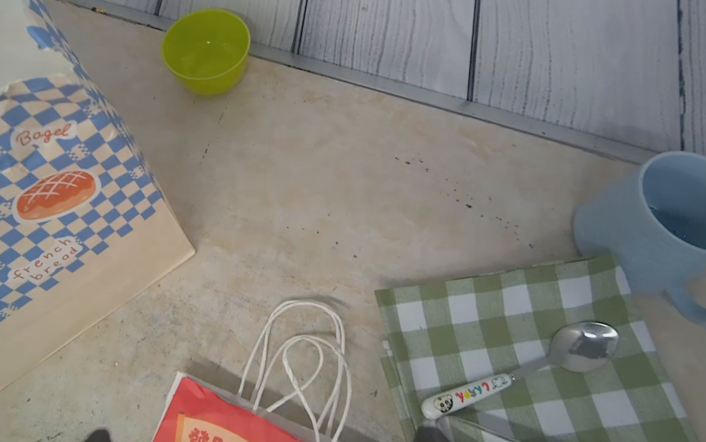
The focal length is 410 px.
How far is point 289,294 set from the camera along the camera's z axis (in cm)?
40.4

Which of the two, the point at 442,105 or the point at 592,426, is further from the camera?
the point at 442,105

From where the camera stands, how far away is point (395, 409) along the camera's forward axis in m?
0.379

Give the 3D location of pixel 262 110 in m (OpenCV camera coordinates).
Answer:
(-0.113, -0.126, 0.483)

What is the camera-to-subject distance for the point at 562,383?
1.300ft

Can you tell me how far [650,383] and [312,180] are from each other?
33.0cm

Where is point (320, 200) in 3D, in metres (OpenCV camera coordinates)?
(-0.039, -0.021, 0.445)

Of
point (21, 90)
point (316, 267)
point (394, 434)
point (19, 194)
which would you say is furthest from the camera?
point (316, 267)

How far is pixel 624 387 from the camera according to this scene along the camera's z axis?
1.287ft

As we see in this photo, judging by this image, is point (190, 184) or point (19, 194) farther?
point (190, 184)

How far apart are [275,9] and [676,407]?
0.518 metres

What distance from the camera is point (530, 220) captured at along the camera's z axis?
465 millimetres

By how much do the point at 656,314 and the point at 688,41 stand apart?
249mm

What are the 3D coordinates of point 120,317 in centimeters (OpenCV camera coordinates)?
(-23.6, 9.3, 37.5)

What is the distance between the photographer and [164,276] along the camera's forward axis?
394 mm

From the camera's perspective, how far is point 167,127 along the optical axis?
46.0 centimetres

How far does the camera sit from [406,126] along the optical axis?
1.623ft

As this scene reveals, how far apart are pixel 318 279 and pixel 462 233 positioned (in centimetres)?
15.5

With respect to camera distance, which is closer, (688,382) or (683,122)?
(688,382)

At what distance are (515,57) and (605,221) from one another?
0.587 ft

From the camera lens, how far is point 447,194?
46.5 centimetres

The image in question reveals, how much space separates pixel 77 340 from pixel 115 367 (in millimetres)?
50

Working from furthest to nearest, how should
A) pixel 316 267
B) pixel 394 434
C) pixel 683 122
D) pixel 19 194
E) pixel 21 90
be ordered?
1. pixel 683 122
2. pixel 316 267
3. pixel 394 434
4. pixel 19 194
5. pixel 21 90
